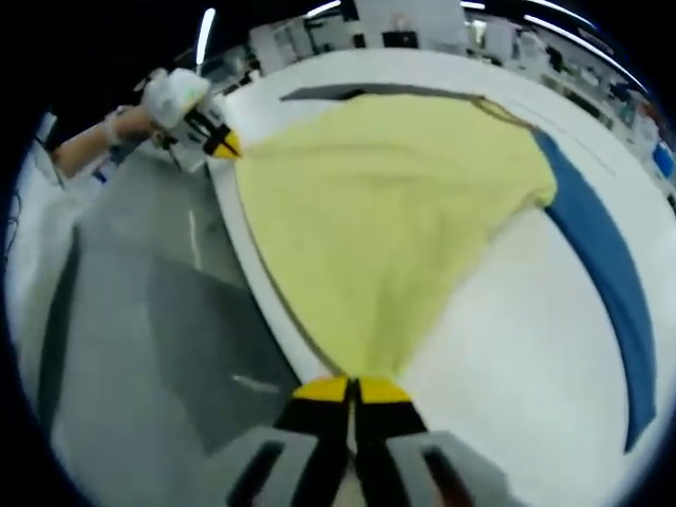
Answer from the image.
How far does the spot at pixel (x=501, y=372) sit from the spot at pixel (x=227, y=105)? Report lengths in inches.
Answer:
Around 48.6 in
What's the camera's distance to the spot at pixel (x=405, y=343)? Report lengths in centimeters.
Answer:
Around 12.7 cm
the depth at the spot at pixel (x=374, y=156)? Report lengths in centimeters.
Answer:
Around 21.6 cm
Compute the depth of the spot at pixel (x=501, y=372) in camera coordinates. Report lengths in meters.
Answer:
Around 0.105 m
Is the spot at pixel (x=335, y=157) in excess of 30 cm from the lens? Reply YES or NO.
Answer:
NO
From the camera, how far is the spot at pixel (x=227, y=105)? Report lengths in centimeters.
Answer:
Around 70.5 cm
